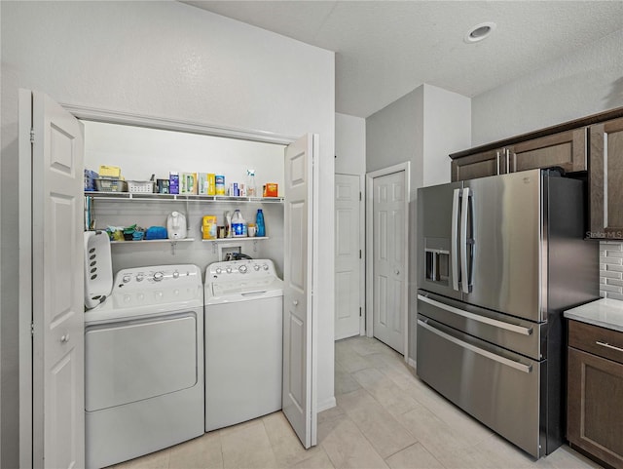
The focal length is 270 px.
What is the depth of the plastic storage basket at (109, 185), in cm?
209.8
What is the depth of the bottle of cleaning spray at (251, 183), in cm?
274.0
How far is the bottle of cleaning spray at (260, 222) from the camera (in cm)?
276.6
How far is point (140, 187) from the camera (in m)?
2.195
